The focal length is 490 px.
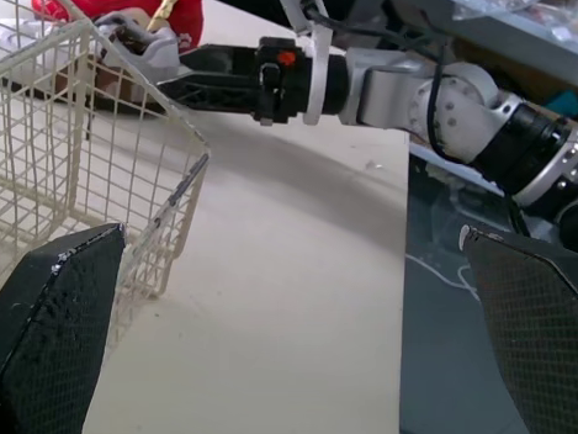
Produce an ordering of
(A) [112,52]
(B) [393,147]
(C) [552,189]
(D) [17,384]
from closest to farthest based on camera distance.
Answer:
(D) [17,384], (A) [112,52], (C) [552,189], (B) [393,147]

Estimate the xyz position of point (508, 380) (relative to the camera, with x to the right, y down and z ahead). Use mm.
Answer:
(39, 29, 90)

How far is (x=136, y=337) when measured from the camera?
0.259 metres

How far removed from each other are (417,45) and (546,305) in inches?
13.47

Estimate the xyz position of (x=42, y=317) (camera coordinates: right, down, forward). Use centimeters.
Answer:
(-3.3, 1.3, 6.3)

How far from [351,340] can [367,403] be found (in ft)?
0.136

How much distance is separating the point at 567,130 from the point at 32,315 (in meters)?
0.390

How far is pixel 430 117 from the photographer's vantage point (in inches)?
14.45

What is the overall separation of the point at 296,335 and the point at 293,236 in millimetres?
87

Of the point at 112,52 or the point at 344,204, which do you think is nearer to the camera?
the point at 112,52

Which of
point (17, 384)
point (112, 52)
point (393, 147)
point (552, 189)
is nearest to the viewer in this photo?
point (17, 384)

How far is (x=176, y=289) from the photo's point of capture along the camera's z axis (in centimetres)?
29.1

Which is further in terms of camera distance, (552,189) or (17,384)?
(552,189)

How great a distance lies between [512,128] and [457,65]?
0.060 m

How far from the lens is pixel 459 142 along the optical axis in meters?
0.374

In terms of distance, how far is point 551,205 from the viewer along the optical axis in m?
0.365

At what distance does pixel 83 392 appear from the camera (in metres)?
0.077

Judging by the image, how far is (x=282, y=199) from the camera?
39.0 cm

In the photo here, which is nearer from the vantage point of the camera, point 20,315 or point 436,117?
point 20,315

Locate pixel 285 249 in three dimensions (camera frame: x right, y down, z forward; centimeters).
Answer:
(-0.3, 2.3, 34.9)

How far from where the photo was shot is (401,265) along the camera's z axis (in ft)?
1.249

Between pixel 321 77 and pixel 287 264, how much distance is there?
0.142 meters

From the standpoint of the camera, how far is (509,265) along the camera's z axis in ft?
0.288
